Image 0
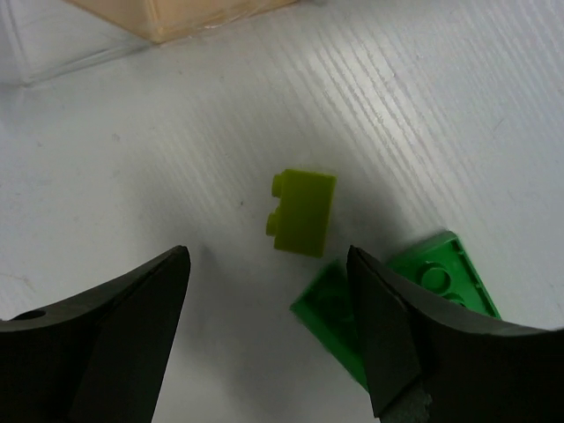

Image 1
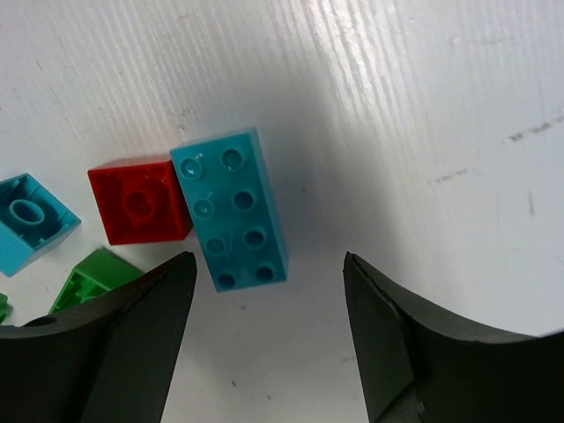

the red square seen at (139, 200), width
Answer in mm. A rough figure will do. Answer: about 33 millimeters
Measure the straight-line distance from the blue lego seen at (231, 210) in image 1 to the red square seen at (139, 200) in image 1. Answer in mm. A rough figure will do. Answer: about 36 millimeters
